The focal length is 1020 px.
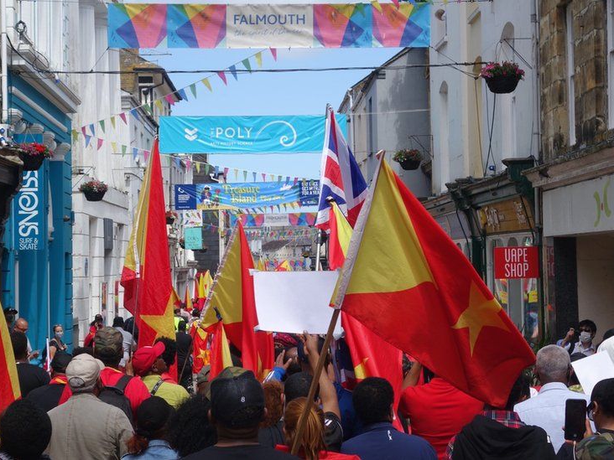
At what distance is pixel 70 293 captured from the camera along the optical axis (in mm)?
23466

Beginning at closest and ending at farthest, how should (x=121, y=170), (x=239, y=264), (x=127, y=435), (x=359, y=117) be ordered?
1. (x=127, y=435)
2. (x=239, y=264)
3. (x=121, y=170)
4. (x=359, y=117)

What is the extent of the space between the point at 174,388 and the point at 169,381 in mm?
270

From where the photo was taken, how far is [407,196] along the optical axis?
534 centimetres

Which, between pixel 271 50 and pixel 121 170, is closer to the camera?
pixel 271 50

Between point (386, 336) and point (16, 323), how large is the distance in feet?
28.9

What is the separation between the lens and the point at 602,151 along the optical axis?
1457 cm

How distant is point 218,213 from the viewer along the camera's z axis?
6761cm

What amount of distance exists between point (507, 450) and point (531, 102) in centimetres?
1400

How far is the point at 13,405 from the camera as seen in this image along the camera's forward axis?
4.62 meters

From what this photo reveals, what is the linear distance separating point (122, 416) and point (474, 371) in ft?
6.96

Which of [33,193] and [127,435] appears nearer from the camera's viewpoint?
[127,435]

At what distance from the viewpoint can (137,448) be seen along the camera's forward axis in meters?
5.47

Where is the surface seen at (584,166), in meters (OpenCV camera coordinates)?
(4.18, -0.96, 15.55)

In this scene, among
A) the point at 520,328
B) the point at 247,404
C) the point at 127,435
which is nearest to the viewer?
the point at 247,404

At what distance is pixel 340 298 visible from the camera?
505cm

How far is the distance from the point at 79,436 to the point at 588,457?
2934mm

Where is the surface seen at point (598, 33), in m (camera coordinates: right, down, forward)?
(4.32, -2.91, 15.26)

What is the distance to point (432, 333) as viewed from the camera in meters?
5.31

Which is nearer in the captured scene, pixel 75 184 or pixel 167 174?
pixel 75 184

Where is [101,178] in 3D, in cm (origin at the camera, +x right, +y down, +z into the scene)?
(-589, -147, 2921)

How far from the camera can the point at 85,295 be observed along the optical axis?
2579cm

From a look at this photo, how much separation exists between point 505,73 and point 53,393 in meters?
11.2
